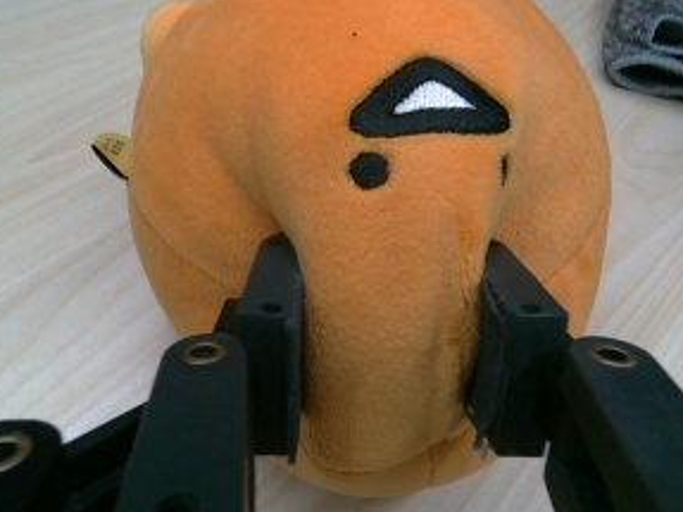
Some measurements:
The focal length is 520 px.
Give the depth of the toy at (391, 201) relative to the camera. Roughly 8.1 cm.
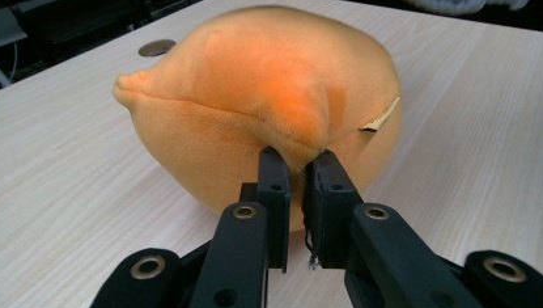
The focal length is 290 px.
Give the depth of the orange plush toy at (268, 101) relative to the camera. Roughly 9.4 cm.
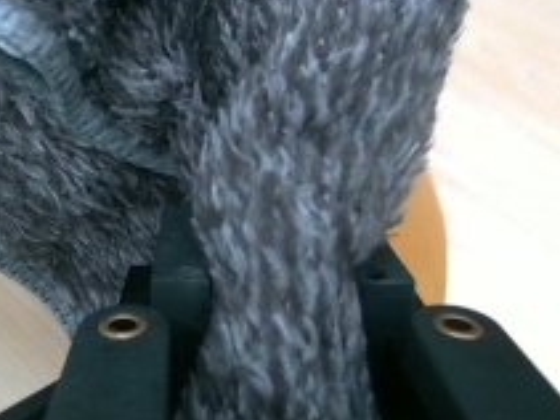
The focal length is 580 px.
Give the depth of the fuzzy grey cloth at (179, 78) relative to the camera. Roughly 9.3 cm.
